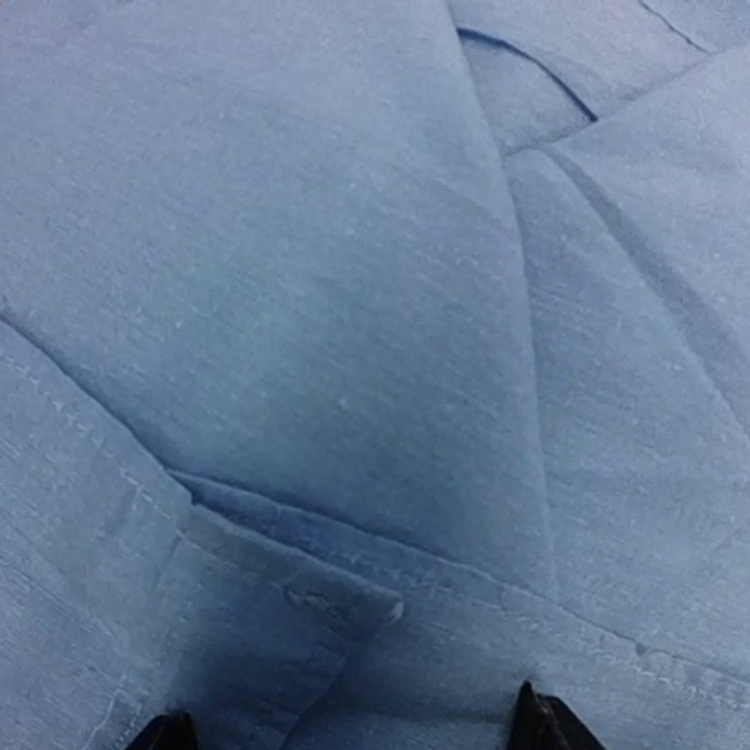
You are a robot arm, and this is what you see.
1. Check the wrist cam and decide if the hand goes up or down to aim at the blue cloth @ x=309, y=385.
Up.
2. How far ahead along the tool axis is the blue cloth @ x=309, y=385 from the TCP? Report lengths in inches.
Around 1.5 in.
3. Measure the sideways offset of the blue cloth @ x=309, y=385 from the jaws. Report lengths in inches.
Left 0.3 in.
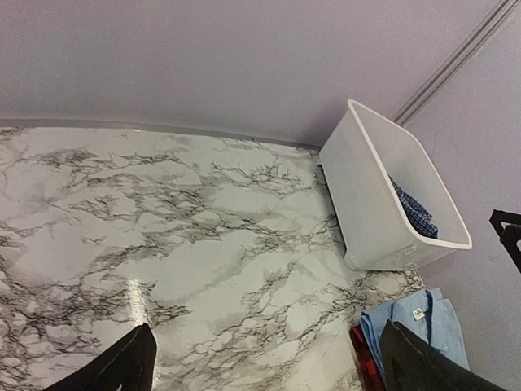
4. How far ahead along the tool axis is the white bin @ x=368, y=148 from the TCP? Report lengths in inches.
Around 15.2 in.
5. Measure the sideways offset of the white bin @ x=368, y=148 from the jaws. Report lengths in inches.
Right 7.0 in.
